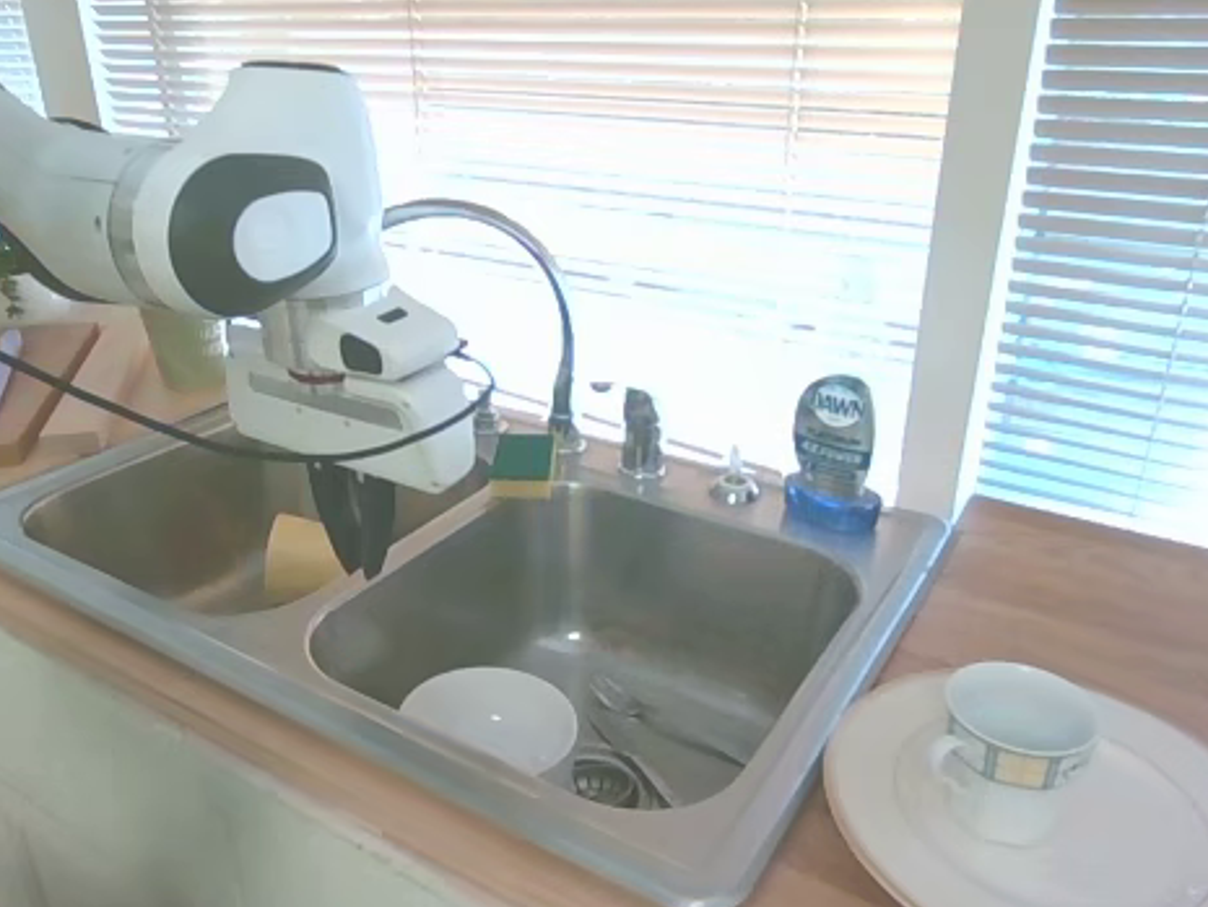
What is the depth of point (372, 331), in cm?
61.8
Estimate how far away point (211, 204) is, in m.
0.512
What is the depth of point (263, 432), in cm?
72.8
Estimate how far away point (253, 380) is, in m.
0.715
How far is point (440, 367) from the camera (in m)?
0.642
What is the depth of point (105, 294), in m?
0.573
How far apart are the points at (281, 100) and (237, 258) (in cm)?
10.2
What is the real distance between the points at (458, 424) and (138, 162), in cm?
23.4
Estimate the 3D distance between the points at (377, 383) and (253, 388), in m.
0.137
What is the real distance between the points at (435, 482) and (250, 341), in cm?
17.4
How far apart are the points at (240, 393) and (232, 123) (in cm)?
22.8
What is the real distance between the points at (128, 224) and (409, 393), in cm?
18.0
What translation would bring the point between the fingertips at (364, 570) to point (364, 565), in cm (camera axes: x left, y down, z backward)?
-0.4, -0.6, 2.2
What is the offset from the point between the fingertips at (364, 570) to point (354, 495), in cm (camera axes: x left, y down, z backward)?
0.0, -5.7, 4.8
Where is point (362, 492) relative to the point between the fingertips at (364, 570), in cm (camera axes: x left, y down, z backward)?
-0.7, -5.9, 5.4
